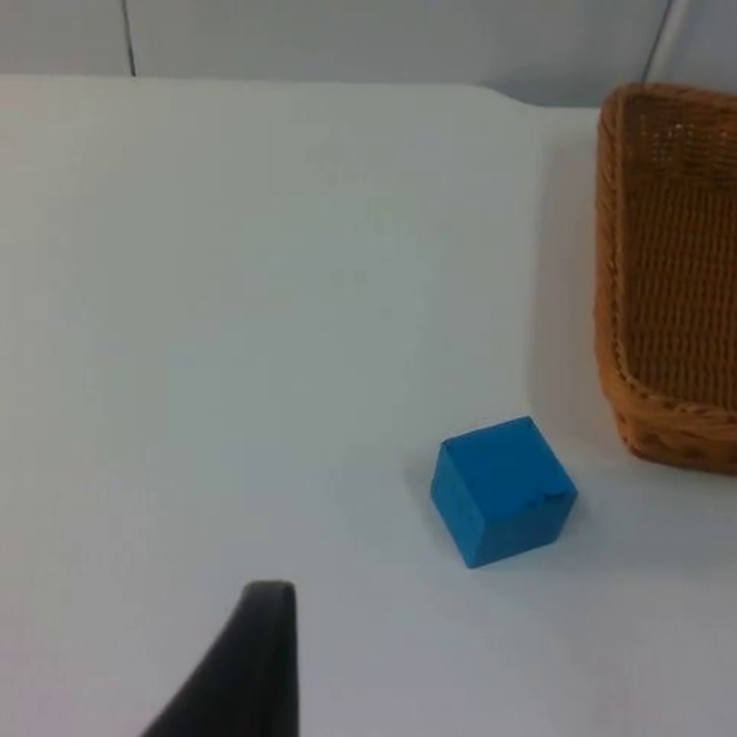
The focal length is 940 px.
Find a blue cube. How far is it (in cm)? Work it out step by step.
Location: (505, 492)
Edge pixels: (437, 511), (564, 469)
Apparent size = √((564 − 437)² + (511 − 469)²) = 134 px
True size ≈ 6.9 cm
Depth = focal length × true size / apparent size = 940 × 6.9 / 134 = 48.4 cm
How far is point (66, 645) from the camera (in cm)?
43.6
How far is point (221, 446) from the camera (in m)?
0.510
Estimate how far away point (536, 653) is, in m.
0.446
